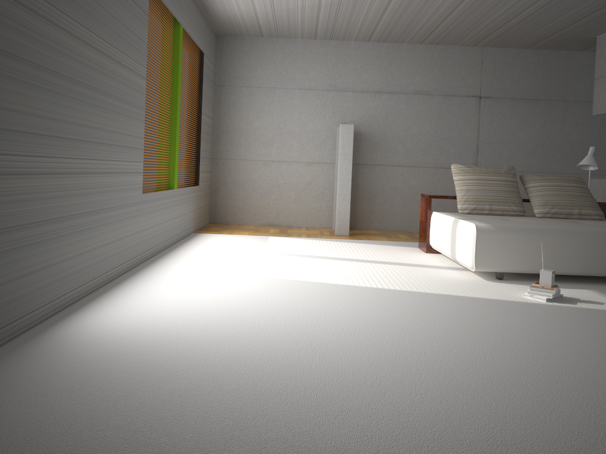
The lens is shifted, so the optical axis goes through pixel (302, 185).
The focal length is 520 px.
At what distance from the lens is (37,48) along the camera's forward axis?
285cm

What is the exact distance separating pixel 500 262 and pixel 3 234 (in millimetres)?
4008

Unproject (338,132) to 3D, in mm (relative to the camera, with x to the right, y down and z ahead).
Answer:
(575, -854, 8406)

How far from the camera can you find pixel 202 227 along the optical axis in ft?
26.5

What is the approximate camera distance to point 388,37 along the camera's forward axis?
27.5ft

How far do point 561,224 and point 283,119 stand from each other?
4.79 metres

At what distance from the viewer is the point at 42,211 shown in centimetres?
298

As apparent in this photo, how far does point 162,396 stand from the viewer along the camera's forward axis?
2.13 meters

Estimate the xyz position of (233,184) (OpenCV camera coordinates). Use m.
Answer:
(-1.17, -0.02, 8.77)

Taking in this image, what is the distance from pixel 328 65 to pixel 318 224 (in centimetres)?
268

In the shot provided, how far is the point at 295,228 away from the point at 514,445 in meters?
6.75

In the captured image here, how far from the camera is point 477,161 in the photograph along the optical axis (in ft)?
28.9

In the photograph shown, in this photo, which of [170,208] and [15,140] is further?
[170,208]

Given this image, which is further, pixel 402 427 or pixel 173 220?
pixel 173 220

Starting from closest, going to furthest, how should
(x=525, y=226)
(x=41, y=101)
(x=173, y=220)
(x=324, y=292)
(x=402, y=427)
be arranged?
1. (x=402, y=427)
2. (x=41, y=101)
3. (x=324, y=292)
4. (x=525, y=226)
5. (x=173, y=220)

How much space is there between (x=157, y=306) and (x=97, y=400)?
142 centimetres

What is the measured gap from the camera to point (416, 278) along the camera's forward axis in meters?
4.83

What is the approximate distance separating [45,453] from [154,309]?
1.73 meters

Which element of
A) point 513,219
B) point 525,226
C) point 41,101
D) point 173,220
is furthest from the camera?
point 173,220

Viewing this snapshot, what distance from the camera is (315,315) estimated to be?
342 cm

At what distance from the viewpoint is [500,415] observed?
2.09m

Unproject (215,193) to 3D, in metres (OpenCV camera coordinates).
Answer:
(-1.47, 0.14, 8.77)

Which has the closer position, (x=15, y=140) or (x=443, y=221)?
(x=15, y=140)
